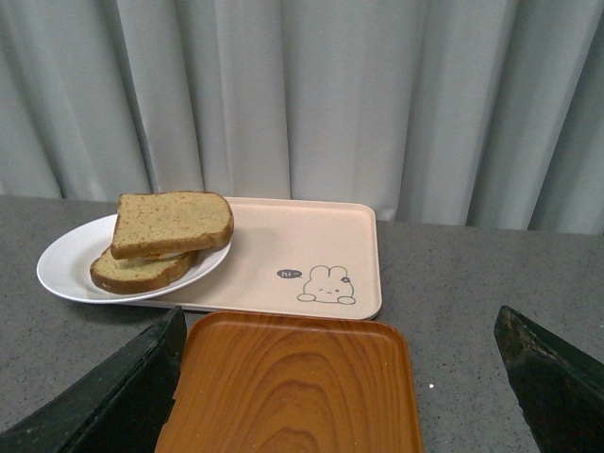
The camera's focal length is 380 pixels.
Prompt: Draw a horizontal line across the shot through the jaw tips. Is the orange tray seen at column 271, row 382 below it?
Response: Yes.

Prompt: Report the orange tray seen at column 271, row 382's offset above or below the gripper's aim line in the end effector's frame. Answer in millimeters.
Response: You'd move 230 mm down.

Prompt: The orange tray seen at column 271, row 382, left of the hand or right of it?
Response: Left, I think.

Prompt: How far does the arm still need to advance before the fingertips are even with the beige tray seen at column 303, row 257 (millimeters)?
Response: Looks like 360 mm.

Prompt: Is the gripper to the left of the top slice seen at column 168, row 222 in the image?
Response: No.

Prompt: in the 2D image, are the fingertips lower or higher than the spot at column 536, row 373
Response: In the 2D image, the fingertips appear higher than the spot at column 536, row 373.

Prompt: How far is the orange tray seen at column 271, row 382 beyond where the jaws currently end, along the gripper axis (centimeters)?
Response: I'd say 15.8 cm.

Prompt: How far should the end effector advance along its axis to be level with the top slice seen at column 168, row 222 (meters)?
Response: 0.324 m more.

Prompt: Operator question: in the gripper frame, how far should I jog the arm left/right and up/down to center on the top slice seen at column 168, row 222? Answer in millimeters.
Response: It's 172 mm left and 150 mm down.

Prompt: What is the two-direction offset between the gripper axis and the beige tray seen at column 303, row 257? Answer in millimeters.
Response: Go 8 mm left and 225 mm down.

